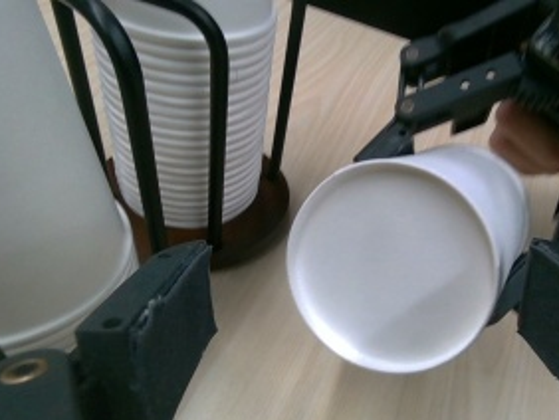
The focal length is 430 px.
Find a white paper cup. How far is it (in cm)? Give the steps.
Position in the image: (405, 244)
Opposite edges: (392, 159), (431, 367)
Apparent size = sqrt((431 - 392)**2 + (367 - 159)**2) = 212 px
Physical size ~ 5.2 cm
Depth = focal length * physical size / apparent size = 430 * 5.2 / 212 = 10.5 cm
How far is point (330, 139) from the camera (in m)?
0.323
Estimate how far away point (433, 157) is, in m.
0.115
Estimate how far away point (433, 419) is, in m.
0.191
